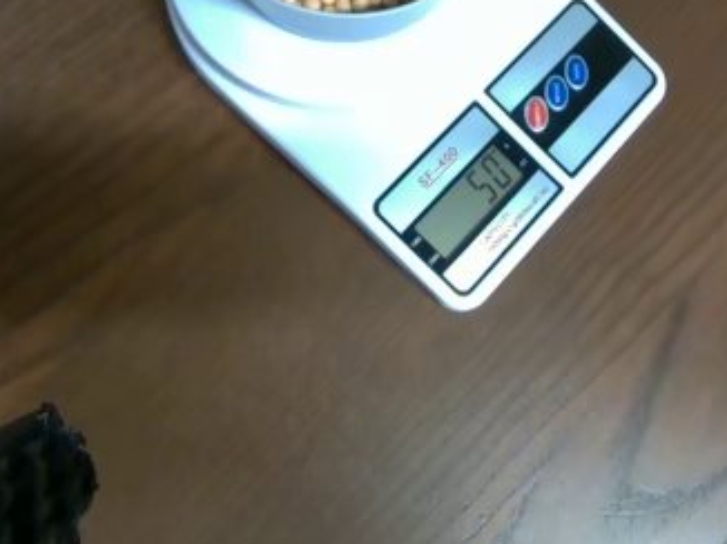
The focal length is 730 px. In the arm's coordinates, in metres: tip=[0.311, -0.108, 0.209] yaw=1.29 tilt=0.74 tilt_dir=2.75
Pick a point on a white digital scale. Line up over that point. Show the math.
White digital scale: at (453, 121)
Going straight down, the gripper lands at: (372, 430)
Error right in the image ≈ 0.030 m
Error up in the image ≈ 0.130 m
Image right, in the arm's axes = (cos(yaw), sin(yaw)) = (cos(1.29), sin(1.29)) = (0.277, 0.961)
Image up, in the arm's axes = (-sin(yaw), cos(yaw)) = (-0.961, 0.277)
Move = error right · image right + error up · image up = 0.030 · (0.277, 0.961) + 0.130 · (-0.961, 0.277) = (-0.117, 0.065) m
New position = tip + move = (0.311, -0.108) + (-0.117, 0.065) = (0.194, -0.043) m
Length of the move = √((-0.117)² + 0.065²) = 0.134 m
Lined up before moving (within 0.02 m)? 0.134 ≥ 0.02, so no
